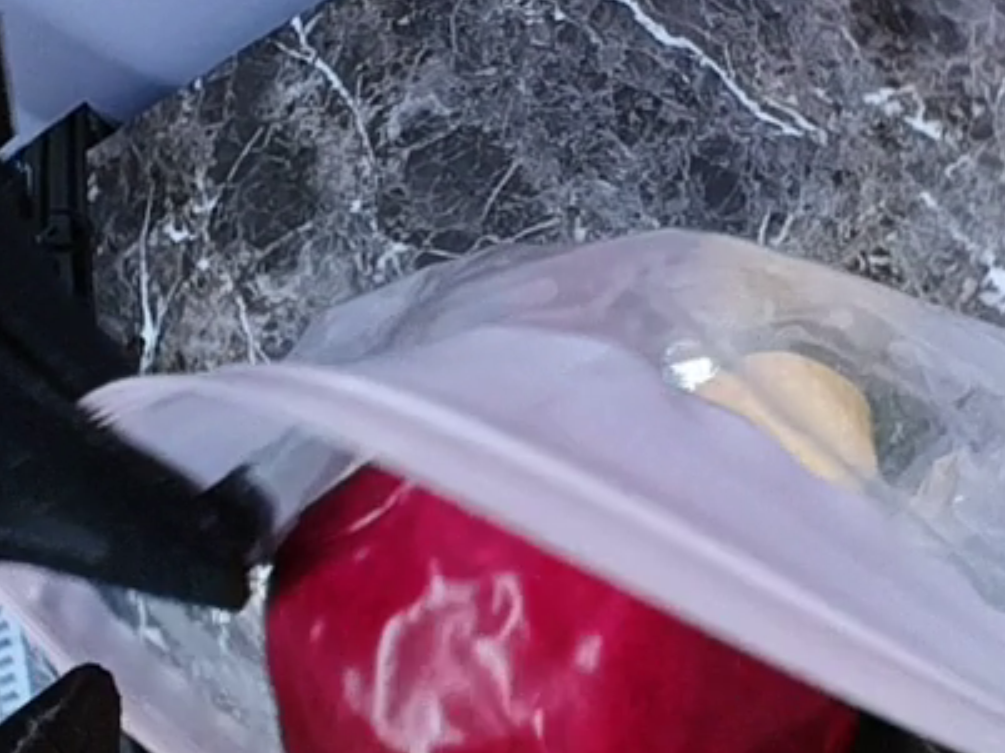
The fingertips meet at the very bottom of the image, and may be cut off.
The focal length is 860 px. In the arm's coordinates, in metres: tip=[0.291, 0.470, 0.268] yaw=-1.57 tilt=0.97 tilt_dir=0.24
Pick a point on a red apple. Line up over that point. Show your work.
Red apple: pixel (526, 696)
Spot straight below the gripper: (479, 732)
Gap right in the image ≈ 0.013 m
Gap up in the image ≈ 0.003 m
Image right, in the arm's axes = (cos(yaw), sin(yaw)) = (cos(-1.57), sin(-1.57)) = (0.001, -1.000)
Image up, in the arm's axes = (-sin(yaw), cos(yaw)) = (1.000, 0.001)
Move = gap right * image right + gap up * image up = 0.013 * (0.001, -1.000) + 0.003 * (1.000, 0.001) = (0.003, -0.013) m
New position = tip + move = (0.291, 0.470) + (0.003, -0.013) = (0.294, 0.457) m
Length of the move = sqrt(0.003^2 + (-0.013)^2) = 0.013 m
Lined up to begin with (within 0.02 m)? 0.013 < 0.02, so yes
